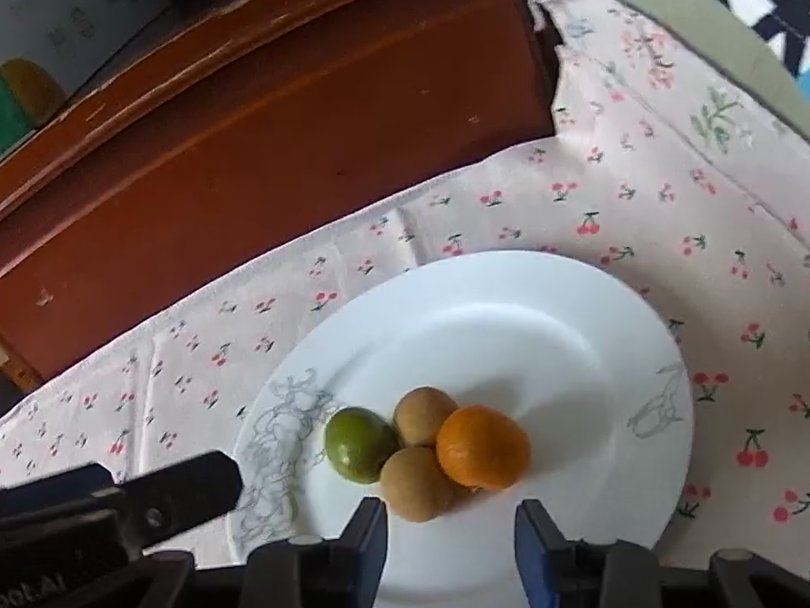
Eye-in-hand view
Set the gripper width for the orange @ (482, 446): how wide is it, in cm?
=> 3.5 cm
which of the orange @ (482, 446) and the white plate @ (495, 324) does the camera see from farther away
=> the white plate
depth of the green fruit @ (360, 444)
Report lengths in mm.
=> 245 mm
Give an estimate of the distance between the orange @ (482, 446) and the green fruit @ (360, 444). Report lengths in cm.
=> 5.5 cm
